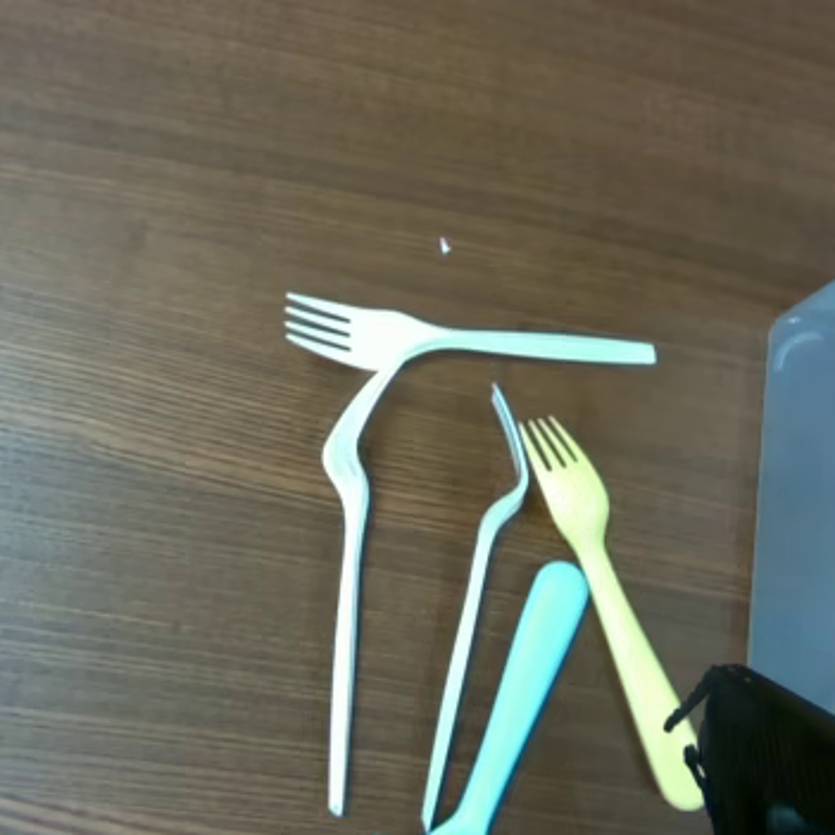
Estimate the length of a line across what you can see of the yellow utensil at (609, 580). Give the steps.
True size ≈ 15.9 cm
Endpoints: (546, 421), (698, 806)
Size in the image = √((698 − 546)² + (806 − 421)²) = 414 px
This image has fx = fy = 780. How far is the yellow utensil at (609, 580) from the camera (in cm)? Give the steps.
Depth = focal length × true size ÷ size in the image = 780 × 15.9 ÷ 414 = 30.0 cm
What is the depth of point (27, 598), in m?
0.280
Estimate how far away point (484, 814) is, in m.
0.279
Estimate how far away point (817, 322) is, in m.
0.333
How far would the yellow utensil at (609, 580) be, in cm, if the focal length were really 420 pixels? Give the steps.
Depth = focal length × true size ÷ size in the image = 420 × 15.9 ÷ 414 = 16.1 cm
